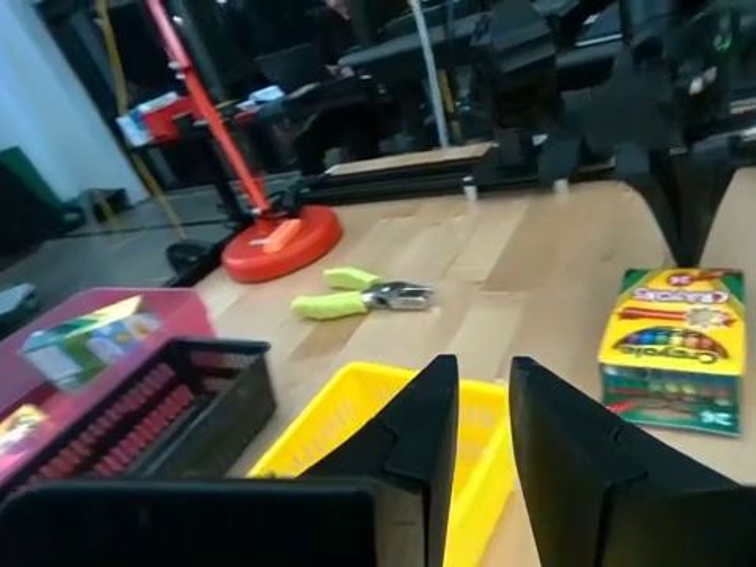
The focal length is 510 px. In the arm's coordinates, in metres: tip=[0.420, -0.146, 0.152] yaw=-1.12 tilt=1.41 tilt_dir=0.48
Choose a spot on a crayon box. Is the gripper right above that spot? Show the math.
Crayon box: pixel (674, 337)
Going straight down, the gripper lands: below the picture
Error right in the picture ≈ 0.094 m
Error up in the picture ≈ 0.130 m
Picture right, in the arm's axes = (cos(yaw), sin(yaw)) = (cos(-1.12), sin(-1.12)) = (0.436, -0.900)
Picture up, in the arm's axes = (-sin(yaw), cos(yaw)) = (0.900, 0.436)
Move = error right * picture right + error up * picture up = 0.094 * (0.436, -0.900) + 0.130 * (0.900, 0.436) = (0.158, -0.028) m
Goal = tip + move = (0.420, -0.146) + (0.158, -0.028) = (0.578, -0.174) m
Length of the move = sqrt(0.158^2 + (-0.028)^2) = 0.160 m
Lined up (within 0.02 m)? 0.160 >= 0.02, so no
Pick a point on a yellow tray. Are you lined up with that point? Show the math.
Yellow tray: pixel (363, 386)
Going straight down, the gripper lands: below the picture
Error right in the picture ≈ -0.079 m
Error up in the picture ≈ 0.148 m
Picture right, in the arm's axes = (cos(yaw), sin(yaw)) = (cos(-1.12), sin(-1.12)) = (0.436, -0.900)
Picture up, in the arm's axes = (-sin(yaw), cos(yaw)) = (0.900, 0.436)
Move = error right * picture right + error up * picture up = -0.079 * (0.436, -0.900) + 0.148 * (0.900, 0.436) = (0.099, 0.136) m
Goal = tip + move = (0.420, -0.146) + (0.099, 0.136) = (0.519, -0.010) m
Length of the move = sqrt(0.099^2 + 0.136^2) = 0.168 m
Lined up (within 0.02 m)? 0.168 >= 0.02, so no
